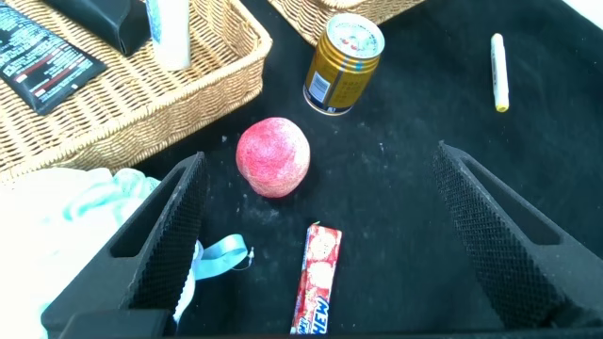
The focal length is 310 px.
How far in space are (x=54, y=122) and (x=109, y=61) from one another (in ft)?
0.282

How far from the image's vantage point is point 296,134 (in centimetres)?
26.3

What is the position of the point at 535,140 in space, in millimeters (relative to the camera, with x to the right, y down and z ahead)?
(327, -37, 411)

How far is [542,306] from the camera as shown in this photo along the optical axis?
68 mm

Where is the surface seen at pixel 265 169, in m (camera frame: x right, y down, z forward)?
(-0.025, 0.001, 0.250)

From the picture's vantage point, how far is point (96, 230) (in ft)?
0.548

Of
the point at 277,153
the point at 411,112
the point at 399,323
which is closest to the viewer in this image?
the point at 277,153

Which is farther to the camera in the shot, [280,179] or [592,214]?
[592,214]

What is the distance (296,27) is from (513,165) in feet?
1.093

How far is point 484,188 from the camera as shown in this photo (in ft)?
0.311

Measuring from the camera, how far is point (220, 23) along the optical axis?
343 millimetres

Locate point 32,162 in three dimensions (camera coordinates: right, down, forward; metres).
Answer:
(-0.179, -0.004, 0.205)

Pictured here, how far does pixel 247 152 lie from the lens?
0.253m

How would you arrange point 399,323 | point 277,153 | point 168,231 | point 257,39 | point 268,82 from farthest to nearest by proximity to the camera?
point 268,82 > point 257,39 > point 399,323 > point 277,153 > point 168,231

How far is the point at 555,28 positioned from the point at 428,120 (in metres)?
0.389

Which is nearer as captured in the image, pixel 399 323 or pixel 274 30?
pixel 399 323

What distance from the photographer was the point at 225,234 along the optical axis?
0.277 m

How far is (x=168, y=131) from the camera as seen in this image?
283 millimetres

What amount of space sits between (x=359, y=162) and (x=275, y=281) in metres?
0.156

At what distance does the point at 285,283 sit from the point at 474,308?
0.614ft

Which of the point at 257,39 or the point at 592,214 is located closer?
the point at 257,39

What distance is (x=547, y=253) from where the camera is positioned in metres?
0.072

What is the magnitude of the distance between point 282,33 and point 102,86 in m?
0.223
